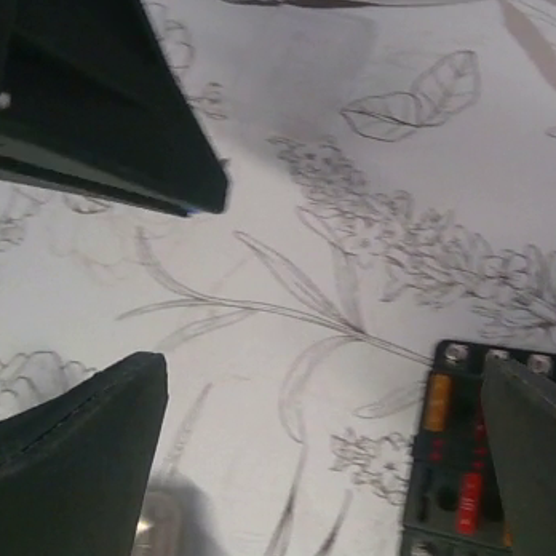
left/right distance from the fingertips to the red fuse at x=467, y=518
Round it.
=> 5 cm to the right
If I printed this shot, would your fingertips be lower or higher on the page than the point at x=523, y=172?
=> lower
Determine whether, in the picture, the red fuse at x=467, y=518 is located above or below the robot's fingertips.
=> below
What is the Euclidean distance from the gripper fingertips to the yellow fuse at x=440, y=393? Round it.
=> 8 cm
